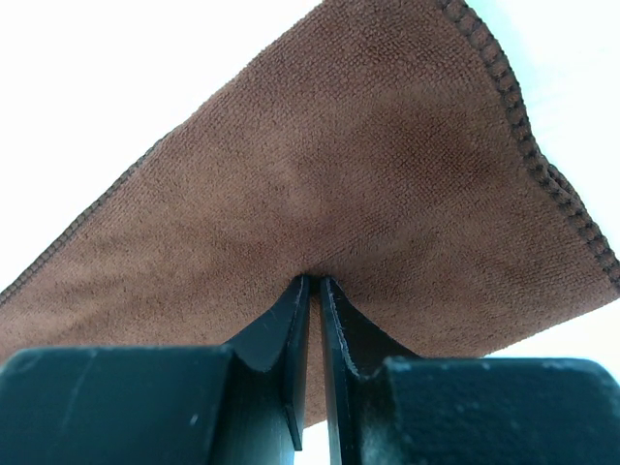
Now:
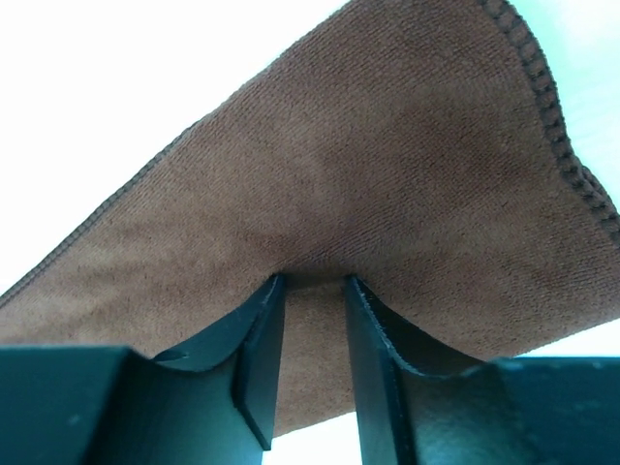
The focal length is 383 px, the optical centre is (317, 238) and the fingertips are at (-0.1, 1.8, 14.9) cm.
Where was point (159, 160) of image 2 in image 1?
[132, 172]
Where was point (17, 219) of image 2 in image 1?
out of view
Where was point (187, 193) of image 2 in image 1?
[162, 205]
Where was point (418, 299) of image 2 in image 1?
[396, 299]
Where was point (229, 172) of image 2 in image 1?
[202, 183]
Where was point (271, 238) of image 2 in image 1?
[250, 246]
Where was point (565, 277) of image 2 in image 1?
[537, 273]
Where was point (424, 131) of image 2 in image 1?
[392, 131]
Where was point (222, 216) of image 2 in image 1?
[198, 226]
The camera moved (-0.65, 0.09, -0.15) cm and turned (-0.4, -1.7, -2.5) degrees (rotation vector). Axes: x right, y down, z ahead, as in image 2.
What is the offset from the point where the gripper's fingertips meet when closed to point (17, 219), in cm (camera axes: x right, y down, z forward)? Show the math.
Same point in image 1: out of view, so can't triangulate
Depth by eye ≈ 16.6 cm
Right of the camera ≈ -13.2 cm
Down from the camera ≈ -0.8 cm
Offset = (right, down, depth) - fingertips = (-13.2, -0.8, 16.6) - (-0.1, 1.8, 14.9) = (-13.1, -2.6, 1.7) cm
Is that point where the fingertips would close? no
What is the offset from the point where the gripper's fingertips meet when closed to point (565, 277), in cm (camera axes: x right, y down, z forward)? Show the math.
Same point in image 1: (537, 273)
Lens distortion: small, but the shift is too small to rely on once the turn is undone
Depth by eye ≈ 13.0 cm
Right of the camera = (x - centre x) * depth / focal length = (565 - 317) * 13.0 / 383 = 8.4 cm
Down from the camera = (y - centre y) * depth / focal length = (277 - 238) * 13.0 / 383 = 1.3 cm
Offset = (right, down, depth) - fingertips = (8.4, 1.3, 13.0) - (-0.1, 1.8, 14.9) = (8.5, -0.5, -1.9) cm
Is that point where the fingertips would close? no
